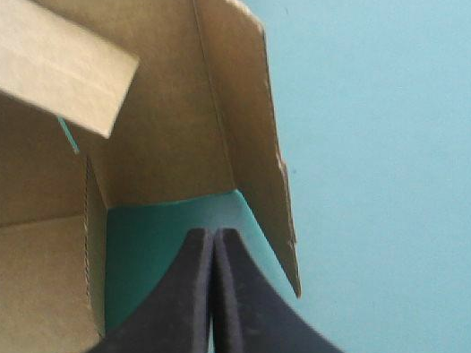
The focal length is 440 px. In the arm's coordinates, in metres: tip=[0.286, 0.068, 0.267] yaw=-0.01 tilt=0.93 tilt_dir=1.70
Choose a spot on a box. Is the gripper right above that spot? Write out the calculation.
Box: at (133, 39)
Spot straight below the gripper: (259, 352)
Gap right in the picture ≈ -0.057 m
Gap up in the picture ≈ 0.148 m
Picture right, in the arm's axes = (cos(yaw), sin(yaw)) = (cos(-0.01), sin(-0.01)) = (1.000, -0.010)
Picture up, in the arm's axes = (-sin(yaw), cos(yaw)) = (0.010, 1.000)
Move = gap right * picture right + gap up * picture up = -0.057 * (1.000, -0.010) + 0.148 * (0.010, 1.000) = (-0.056, 0.149) m
Target = tip + move = (0.286, 0.068) + (-0.056, 0.149) = (0.230, 0.217) m
Distance to move = sqrt((-0.056)^2 + 0.149^2) = 0.159 m
Lined up (within 0.02 m)? 0.159 >= 0.02, so no
